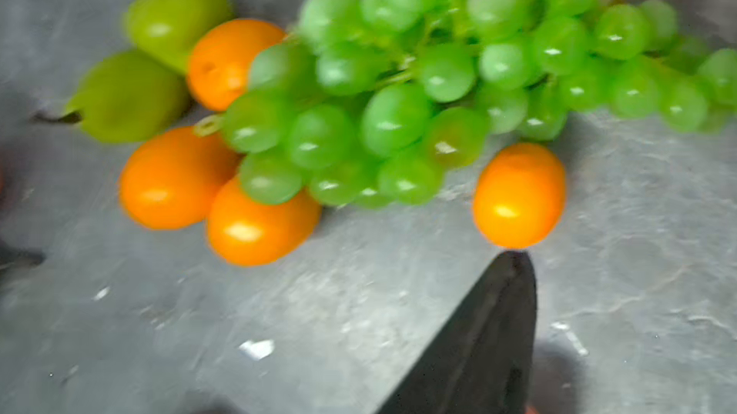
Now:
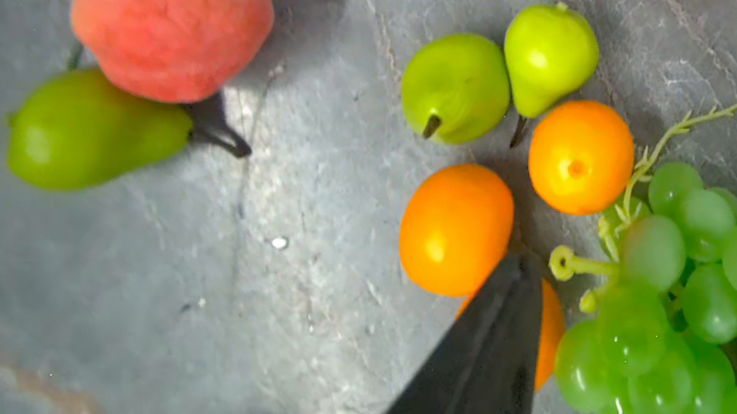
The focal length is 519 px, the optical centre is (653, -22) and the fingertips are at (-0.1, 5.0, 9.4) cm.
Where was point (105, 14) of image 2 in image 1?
out of view
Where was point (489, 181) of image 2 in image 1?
[174, 129]
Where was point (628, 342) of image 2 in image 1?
[252, 130]
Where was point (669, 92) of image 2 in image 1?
out of view
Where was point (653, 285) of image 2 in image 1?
[257, 86]
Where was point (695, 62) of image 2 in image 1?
out of view
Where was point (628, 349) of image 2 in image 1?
[252, 132]
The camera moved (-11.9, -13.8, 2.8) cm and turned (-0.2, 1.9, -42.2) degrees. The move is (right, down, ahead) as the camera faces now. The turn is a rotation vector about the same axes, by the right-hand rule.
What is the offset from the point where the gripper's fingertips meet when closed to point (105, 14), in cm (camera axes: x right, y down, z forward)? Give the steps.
Match in image 1: out of view, so can't triangulate
Depth by eye: about 12.7 cm
Right of the camera = (x - centre x) * depth / focal length = (105 - 653) * 12.7 / 519 = -13.4 cm
Down from the camera = (y - centre y) * depth / focal length = (14 - (-22)) * 12.7 / 519 = 0.9 cm
From the fingertips = (right, down, depth) - fingertips = (-13.4, 0.9, 12.7) - (-0.1, 5.0, 9.4) = (-13.3, -4.1, 3.3) cm
Between the fingers? no
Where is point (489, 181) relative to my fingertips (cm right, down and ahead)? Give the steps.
Match in image 1: (174, 129)
Lens distortion: small
With the camera's turn undone = (174, 129) rotated by (0.2, -1.9, 42.2) degrees = (166, -247)
Shift in y = -247 - 181 = -428 px
Pixels from centre = -247 - (-22) = -225 px
Depth = (focal length * move down - pixels from centre * move ahead) / shift = (519 * (-13.8) - (-225) * 2.8) / (-428) = (-7162.2 - (-630)) / (-428) = -6532.2 / (-428) = 15.3 cm
Right of the camera: about -4.8 cm
Down from the camera: about 5.6 cm
From the fingertips = (right, down, depth) - fingertips = (-4.8, 5.6, 15.3) - (-0.1, 5.0, 9.4) = (-4.7, 0.6, 5.9) cm
Between the fingers? no
